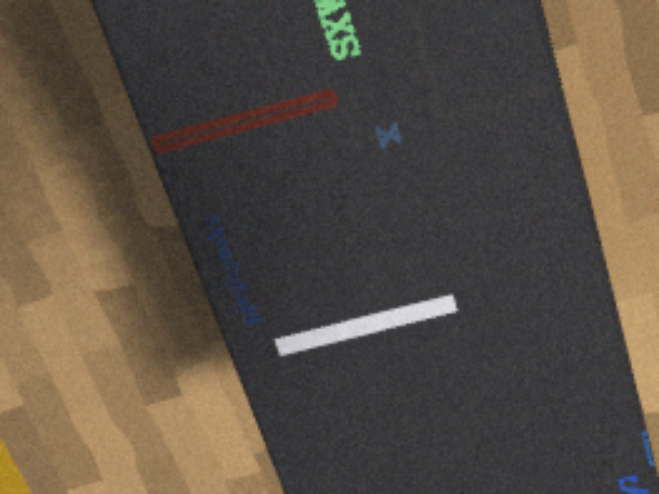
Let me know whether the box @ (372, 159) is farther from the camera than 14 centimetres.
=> yes
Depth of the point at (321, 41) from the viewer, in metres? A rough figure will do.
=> The point at (321, 41) sits about 0.21 metres away.
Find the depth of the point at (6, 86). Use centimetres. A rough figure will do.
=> 32 centimetres or so.
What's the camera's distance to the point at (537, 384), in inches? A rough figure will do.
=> Approximately 9 inches.
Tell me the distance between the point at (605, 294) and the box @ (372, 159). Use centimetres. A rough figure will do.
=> It's about 4 centimetres.
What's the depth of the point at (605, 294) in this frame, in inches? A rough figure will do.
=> Depth: 9 inches.
